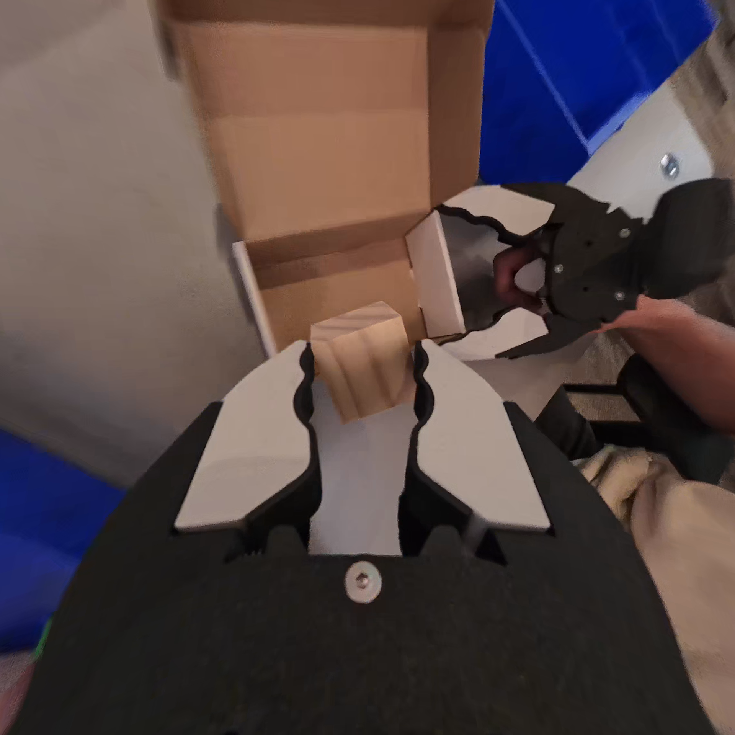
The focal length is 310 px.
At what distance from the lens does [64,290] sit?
8.60 inches

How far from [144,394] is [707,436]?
621 millimetres

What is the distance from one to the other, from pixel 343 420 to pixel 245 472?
0.067 meters

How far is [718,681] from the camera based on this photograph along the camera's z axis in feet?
0.927

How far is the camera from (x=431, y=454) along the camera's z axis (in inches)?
2.96

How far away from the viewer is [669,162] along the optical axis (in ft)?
1.334

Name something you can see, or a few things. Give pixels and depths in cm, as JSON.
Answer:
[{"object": "open mailer box", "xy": [254, 294], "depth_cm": 20.5}, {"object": "wooden cube", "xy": [360, 374], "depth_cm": 13.0}]

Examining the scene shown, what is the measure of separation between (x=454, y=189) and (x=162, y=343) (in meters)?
0.248

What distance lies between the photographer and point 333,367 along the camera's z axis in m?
0.126

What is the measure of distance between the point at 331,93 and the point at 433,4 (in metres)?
0.069

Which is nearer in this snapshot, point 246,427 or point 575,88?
point 246,427

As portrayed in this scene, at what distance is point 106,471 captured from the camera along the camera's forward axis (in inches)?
8.87

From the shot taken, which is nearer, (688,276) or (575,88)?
(688,276)

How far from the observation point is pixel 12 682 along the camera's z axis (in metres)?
0.203

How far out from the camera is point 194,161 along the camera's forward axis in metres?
0.243

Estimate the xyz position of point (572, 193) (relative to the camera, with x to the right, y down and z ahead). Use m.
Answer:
(0.140, -0.119, 0.212)

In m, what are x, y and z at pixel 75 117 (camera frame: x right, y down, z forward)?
(-0.209, -0.179, 0.221)

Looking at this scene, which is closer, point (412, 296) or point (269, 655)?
point (269, 655)
